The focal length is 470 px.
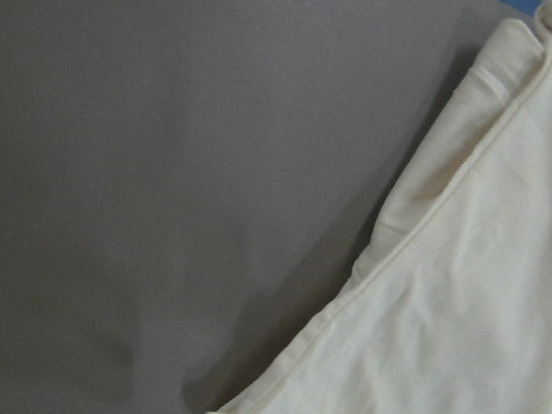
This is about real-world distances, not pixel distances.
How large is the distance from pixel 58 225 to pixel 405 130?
0.487 feet

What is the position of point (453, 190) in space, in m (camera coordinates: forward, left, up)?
(0.197, -0.073, 0.007)

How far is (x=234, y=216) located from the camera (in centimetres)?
18.3

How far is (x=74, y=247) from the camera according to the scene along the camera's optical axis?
162mm

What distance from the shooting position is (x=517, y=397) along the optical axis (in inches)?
8.90

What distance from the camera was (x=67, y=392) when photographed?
0.163m

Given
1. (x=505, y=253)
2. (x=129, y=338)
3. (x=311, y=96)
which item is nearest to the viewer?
(x=129, y=338)

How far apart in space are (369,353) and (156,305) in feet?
0.291

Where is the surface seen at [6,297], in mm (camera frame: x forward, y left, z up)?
(154, 89, -30)

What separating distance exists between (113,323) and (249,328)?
5.2cm

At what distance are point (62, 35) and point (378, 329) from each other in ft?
0.533

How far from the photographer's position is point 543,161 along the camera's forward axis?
211mm

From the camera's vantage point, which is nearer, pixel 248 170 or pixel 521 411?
pixel 248 170

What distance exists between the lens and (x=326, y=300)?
0.201m

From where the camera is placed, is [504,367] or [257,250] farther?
[504,367]

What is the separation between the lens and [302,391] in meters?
0.183

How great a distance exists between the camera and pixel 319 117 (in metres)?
0.195

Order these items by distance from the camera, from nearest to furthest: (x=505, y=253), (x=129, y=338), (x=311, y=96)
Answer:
1. (x=129, y=338)
2. (x=311, y=96)
3. (x=505, y=253)

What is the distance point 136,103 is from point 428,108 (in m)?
0.130

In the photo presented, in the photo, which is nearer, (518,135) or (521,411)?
(518,135)

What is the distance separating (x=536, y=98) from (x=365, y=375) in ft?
0.454

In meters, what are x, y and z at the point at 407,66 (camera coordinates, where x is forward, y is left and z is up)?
(0.211, -0.059, 0.063)

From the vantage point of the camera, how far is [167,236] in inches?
6.83
